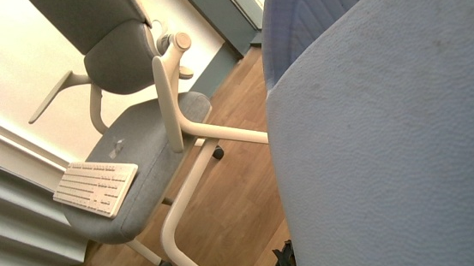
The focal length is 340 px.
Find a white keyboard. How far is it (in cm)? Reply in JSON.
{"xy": [95, 187], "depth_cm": 81.9}
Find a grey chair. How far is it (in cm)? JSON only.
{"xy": [138, 140], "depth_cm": 84.6}
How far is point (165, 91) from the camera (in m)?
0.74
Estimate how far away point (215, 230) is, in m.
1.22
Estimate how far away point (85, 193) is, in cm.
83.8
